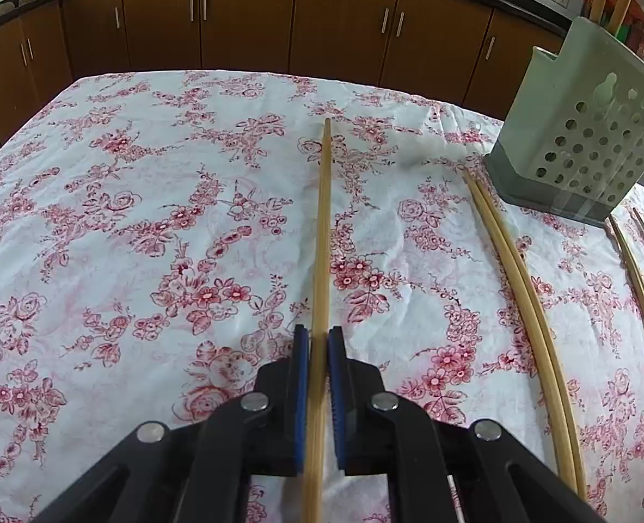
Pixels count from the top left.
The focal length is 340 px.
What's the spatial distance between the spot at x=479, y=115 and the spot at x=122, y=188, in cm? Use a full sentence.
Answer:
As the crow flies, the spot at x=479, y=115 to the spot at x=122, y=188 is 31.7 cm.
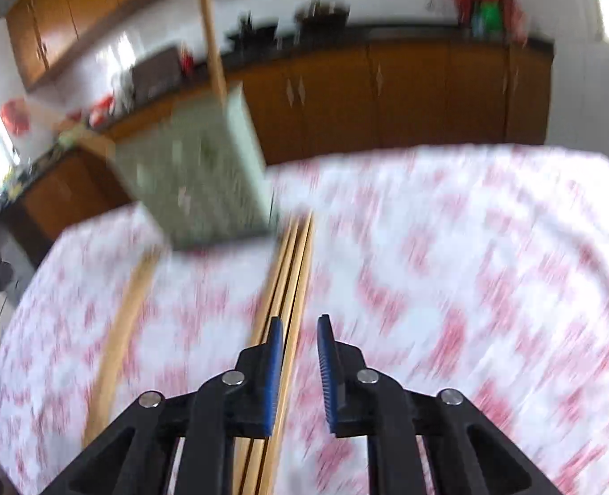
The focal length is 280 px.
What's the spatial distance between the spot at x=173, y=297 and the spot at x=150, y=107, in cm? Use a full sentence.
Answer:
As the crow flies, the spot at x=173, y=297 to the spot at x=150, y=107 is 138.6 cm.
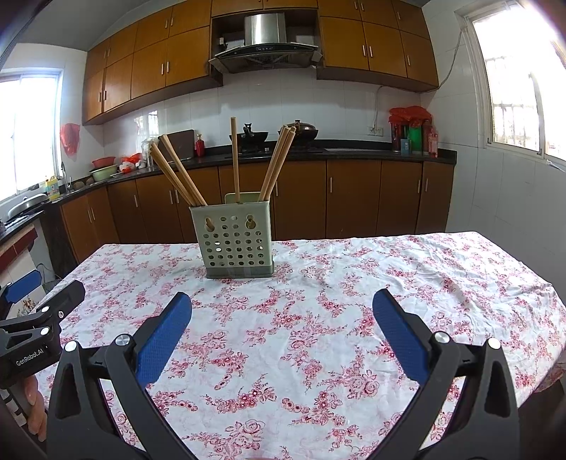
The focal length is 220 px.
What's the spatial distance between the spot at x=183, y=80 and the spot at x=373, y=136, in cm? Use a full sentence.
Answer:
As the crow flies, the spot at x=183, y=80 to the spot at x=373, y=136 is 172.6 cm.
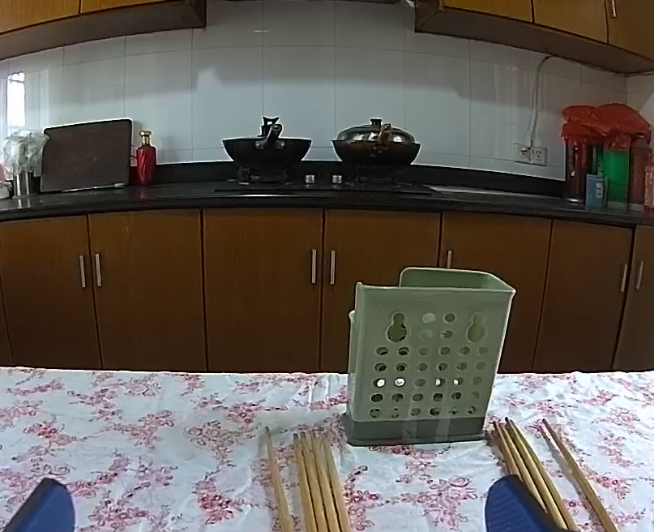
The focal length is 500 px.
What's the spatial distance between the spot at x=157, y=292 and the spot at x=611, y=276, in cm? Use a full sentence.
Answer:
As the crow flies, the spot at x=157, y=292 to the spot at x=611, y=276 is 156.2 cm.
